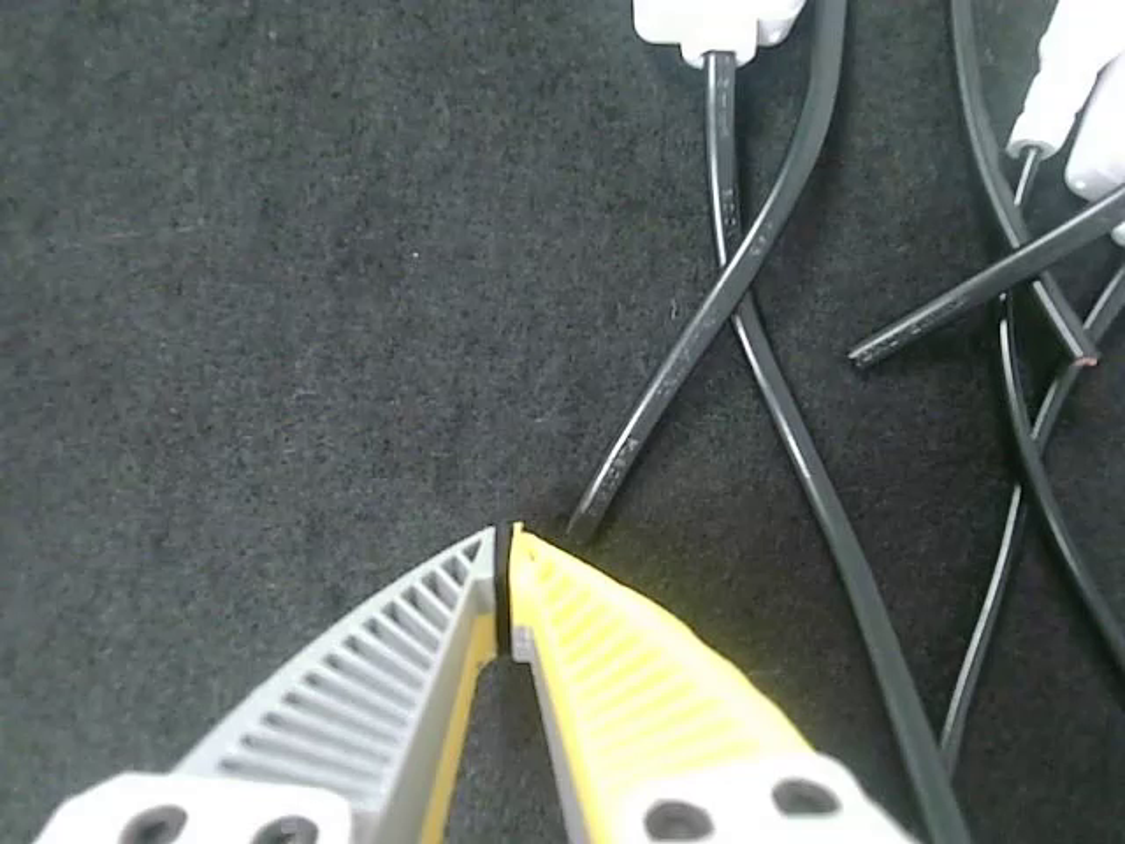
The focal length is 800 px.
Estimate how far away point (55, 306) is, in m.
0.143
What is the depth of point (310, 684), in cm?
9.2
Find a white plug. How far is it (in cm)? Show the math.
Location: (712, 34)
Edge pixels: (638, 34), (788, 34)
Size in the image = 788 - 638 = 150 px
True size: about 2.5 cm
Depth = focal length * true size / size in the image = 800 * 2.5 / 150 = 13.3 cm
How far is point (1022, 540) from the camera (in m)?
0.134
